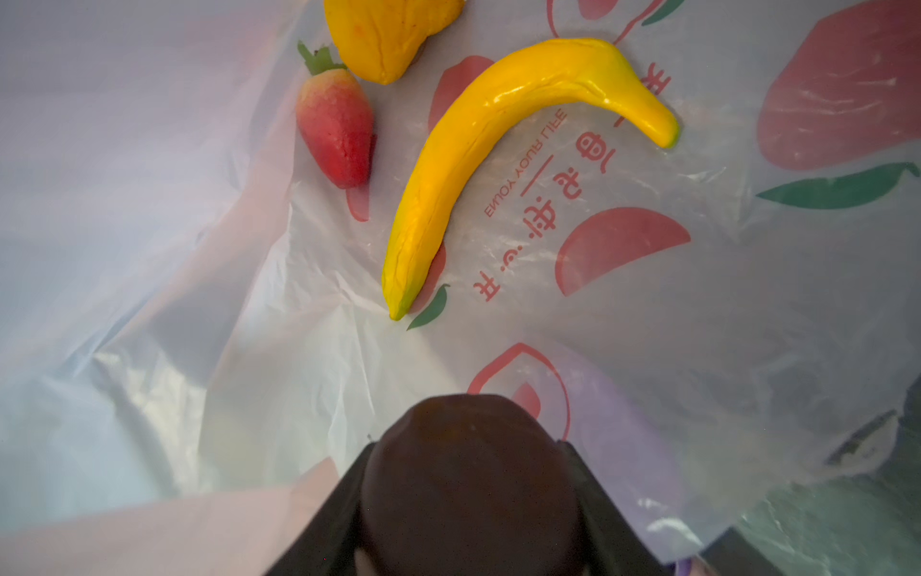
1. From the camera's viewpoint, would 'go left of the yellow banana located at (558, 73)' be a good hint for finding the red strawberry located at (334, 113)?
yes
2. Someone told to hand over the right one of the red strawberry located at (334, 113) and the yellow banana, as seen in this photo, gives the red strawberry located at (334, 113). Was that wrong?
yes
